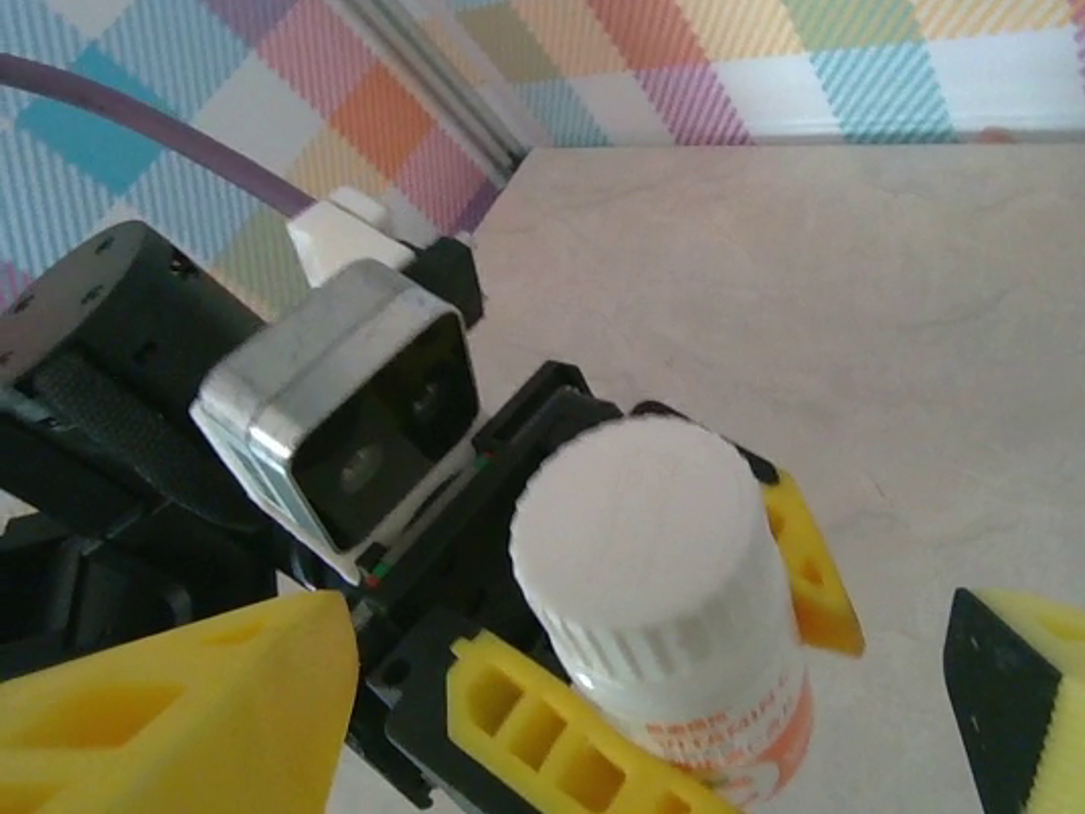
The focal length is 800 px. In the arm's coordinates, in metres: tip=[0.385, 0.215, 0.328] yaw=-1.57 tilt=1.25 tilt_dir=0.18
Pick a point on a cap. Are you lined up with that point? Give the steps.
Cap: pixel (644, 531)
Where the gripper would land, going straight down: below the image
Offset right in the image ≈ -0.009 m
Offset up in the image ≈ 0.023 m
Image right, in the arm's axes = (cos(yaw), sin(yaw)) = (cos(-1.57), sin(-1.57)) = (0.001, -1.000)
Image up, in the arm's axes = (-sin(yaw), cos(yaw)) = (1.000, 0.001)
Move = offset right × image right + offset up × image up = -0.009 × (0.001, -1.000) + 0.023 × (1.000, 0.001) = (0.023, 0.009) m
New position = tip + move = (0.385, 0.215) + (0.023, 0.009) = (0.408, 0.224) m
Length of the move = √(0.023² + 0.009²) = 0.025 m
Lined up (within 0.02 m)? 0.025 ≥ 0.02, so no
